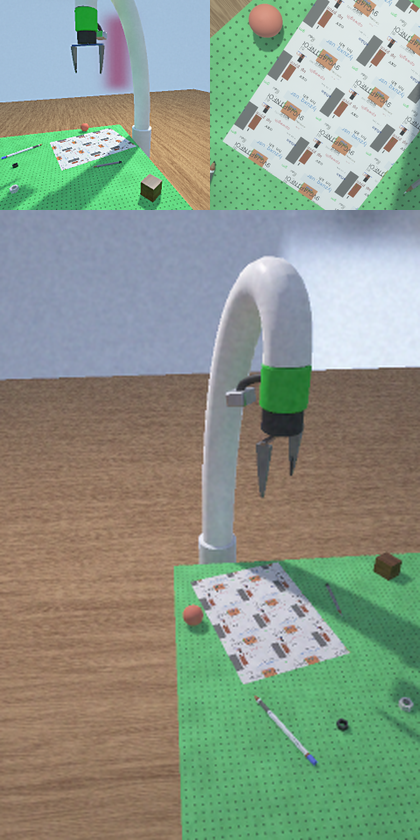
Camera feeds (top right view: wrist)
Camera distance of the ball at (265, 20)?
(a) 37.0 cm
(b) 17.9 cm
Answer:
(a)
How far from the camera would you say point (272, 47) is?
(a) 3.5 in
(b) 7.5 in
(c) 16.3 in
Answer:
(c)
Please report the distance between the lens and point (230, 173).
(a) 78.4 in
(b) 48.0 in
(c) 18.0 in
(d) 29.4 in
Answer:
(c)
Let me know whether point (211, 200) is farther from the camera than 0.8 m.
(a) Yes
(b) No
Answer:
(b)
